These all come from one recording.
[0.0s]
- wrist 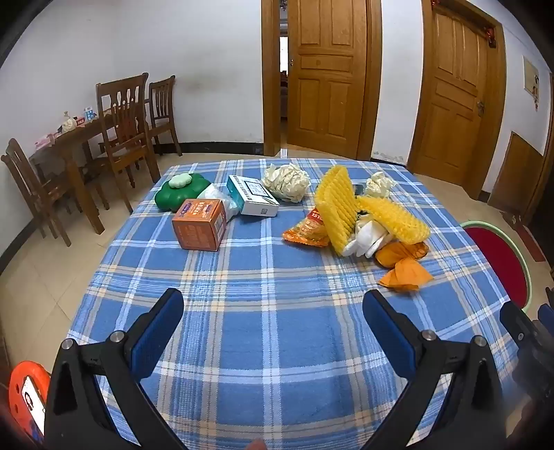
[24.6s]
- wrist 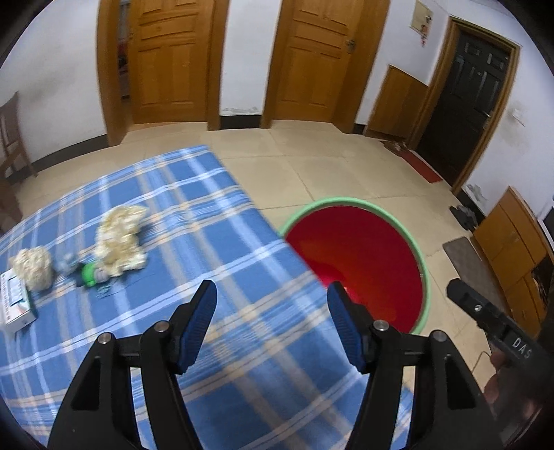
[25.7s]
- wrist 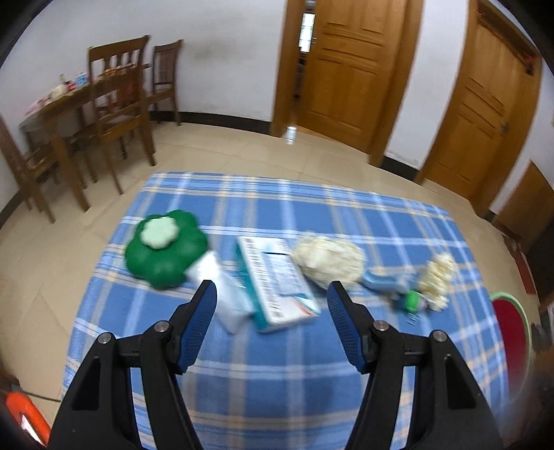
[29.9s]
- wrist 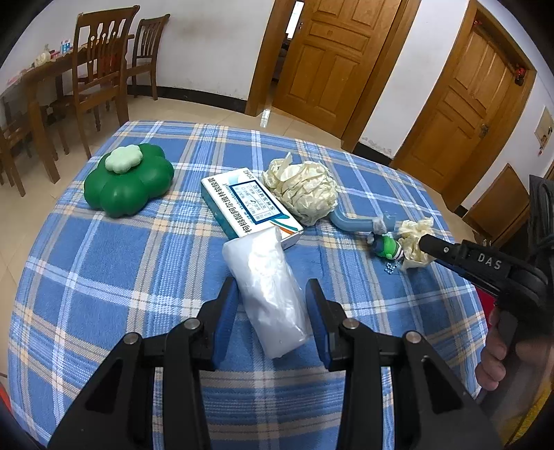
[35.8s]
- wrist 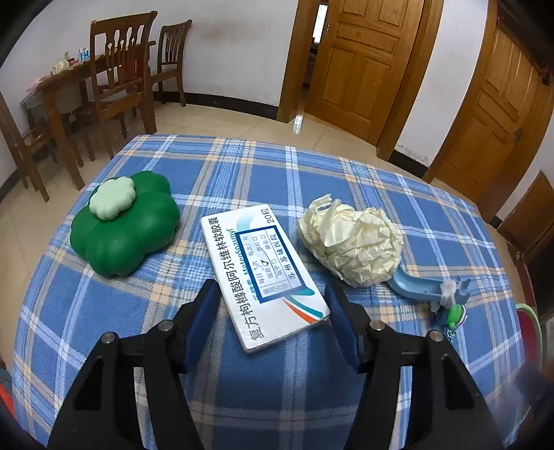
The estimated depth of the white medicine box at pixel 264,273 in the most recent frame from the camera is 112 mm.
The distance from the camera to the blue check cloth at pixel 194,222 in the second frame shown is 231 mm.
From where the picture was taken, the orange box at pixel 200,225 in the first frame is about 213 mm away.
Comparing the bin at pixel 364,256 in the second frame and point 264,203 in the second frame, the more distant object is point 264,203 in the second frame.
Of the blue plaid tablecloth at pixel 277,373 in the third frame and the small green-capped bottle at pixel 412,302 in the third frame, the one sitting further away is the small green-capped bottle.
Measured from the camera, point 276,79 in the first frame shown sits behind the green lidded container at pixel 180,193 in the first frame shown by 1242 mm.
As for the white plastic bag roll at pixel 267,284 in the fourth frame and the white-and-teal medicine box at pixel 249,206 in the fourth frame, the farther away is the white-and-teal medicine box.
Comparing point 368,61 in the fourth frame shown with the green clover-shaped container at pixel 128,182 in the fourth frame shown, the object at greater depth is point 368,61 in the fourth frame shown.
